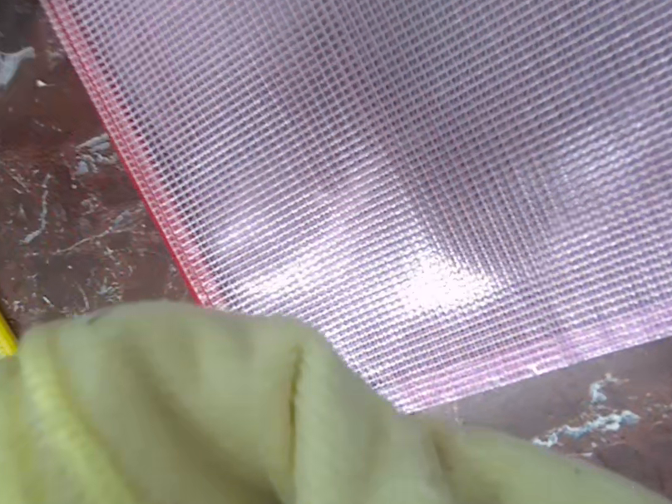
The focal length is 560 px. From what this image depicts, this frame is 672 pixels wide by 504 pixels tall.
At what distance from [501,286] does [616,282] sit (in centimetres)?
3.8

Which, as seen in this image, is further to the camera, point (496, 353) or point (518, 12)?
point (496, 353)

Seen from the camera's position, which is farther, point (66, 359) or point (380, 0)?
point (380, 0)

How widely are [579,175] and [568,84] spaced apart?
0.028m

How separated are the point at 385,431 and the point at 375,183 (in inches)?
5.19

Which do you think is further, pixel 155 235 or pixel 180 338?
pixel 155 235

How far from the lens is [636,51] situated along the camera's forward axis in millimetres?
167

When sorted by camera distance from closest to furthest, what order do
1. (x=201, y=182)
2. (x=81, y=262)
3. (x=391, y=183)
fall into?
1. (x=391, y=183)
2. (x=201, y=182)
3. (x=81, y=262)

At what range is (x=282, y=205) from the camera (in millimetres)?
220

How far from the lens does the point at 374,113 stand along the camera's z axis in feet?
0.649

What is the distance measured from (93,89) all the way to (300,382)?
0.631 ft

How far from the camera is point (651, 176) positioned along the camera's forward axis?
0.176 m

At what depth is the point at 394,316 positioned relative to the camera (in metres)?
0.218

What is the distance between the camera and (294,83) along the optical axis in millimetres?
204

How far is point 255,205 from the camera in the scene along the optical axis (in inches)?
8.78

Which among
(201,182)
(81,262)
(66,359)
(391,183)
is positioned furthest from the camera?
(81,262)

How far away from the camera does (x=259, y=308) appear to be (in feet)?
0.774

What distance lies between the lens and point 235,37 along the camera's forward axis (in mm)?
204

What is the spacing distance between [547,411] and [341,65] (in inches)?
5.57

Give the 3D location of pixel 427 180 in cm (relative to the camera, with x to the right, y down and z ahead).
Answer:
(3.3, -2.4, 19.9)

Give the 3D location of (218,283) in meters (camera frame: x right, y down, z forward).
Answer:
(-0.049, 0.012, 0.239)

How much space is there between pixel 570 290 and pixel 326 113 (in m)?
0.105

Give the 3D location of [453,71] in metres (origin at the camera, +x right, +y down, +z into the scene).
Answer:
(0.040, -0.057, 0.185)
